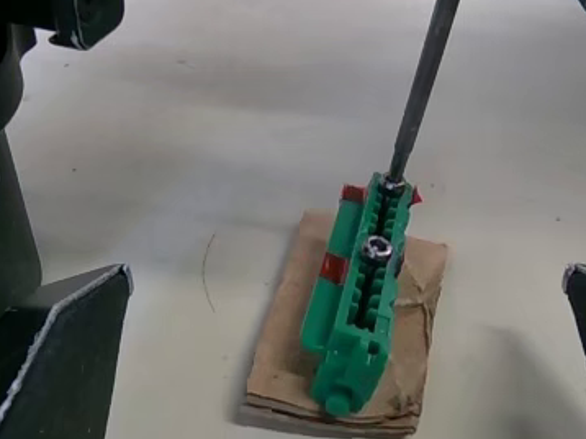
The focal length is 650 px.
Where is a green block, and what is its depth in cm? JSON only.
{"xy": [349, 321], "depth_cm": 9.1}
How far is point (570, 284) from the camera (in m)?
0.096
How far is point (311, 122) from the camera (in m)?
0.164
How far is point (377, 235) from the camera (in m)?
0.103
